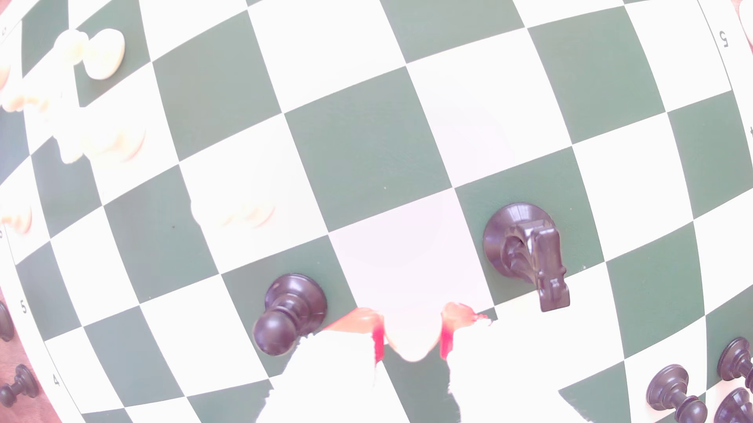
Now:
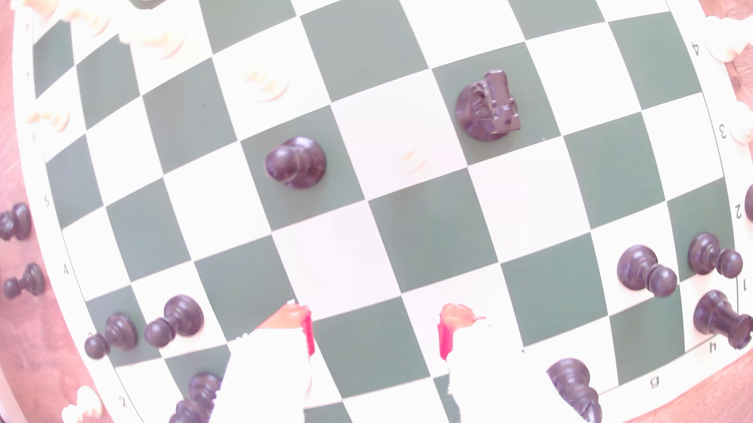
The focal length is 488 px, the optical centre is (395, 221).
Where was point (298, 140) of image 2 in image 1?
[293, 283]
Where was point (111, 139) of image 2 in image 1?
[78, 254]
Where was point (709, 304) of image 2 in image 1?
[733, 406]
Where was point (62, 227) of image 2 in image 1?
[44, 339]
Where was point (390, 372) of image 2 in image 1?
out of view
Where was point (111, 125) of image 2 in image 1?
[76, 238]
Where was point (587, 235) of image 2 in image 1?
[621, 363]
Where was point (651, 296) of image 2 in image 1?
[677, 407]
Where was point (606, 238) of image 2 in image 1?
[641, 363]
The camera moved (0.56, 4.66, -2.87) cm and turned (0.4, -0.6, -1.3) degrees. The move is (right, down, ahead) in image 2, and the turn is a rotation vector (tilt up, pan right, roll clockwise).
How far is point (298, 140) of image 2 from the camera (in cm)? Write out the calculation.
In image 1: (293, 283)
Lens distortion: small
Without the rotation = (293, 283) rotated by (-0.4, 0.6, 1.3) degrees = (297, 284)
Shift in y = 284 − 140 = 144 px
Pixels from centre = 284 − 221 = 63 px
Depth = (focal length × move down − pixels from centre × move ahead) / shift = (488 × 4.66 − 63 × (-2.87)) / 144 = (2274.08 − (-180.81)) / 144 = 2454.89 / 144 = 17.0 cm
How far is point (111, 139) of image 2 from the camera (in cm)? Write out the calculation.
In image 1: (78, 254)
Lens distortion: too large to triangulate
Depth ≈ 17.4 cm
